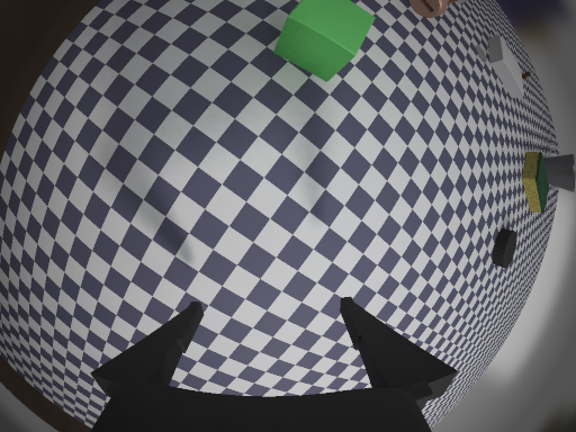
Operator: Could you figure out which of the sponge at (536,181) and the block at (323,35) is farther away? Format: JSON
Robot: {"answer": "sponge"}
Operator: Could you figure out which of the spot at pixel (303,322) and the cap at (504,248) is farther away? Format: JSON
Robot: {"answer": "cap at (504,248)"}
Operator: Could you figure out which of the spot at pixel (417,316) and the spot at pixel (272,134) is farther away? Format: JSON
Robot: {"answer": "spot at pixel (417,316)"}
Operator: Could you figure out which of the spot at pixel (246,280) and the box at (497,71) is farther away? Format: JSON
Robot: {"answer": "box at (497,71)"}
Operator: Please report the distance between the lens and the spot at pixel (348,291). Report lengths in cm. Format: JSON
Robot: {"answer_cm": 16}
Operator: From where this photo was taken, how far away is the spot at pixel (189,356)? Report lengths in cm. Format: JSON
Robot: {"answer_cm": 14}
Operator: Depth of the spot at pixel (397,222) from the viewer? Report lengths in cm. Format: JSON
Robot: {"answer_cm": 16}
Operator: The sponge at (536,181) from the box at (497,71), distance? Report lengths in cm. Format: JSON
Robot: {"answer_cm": 18}
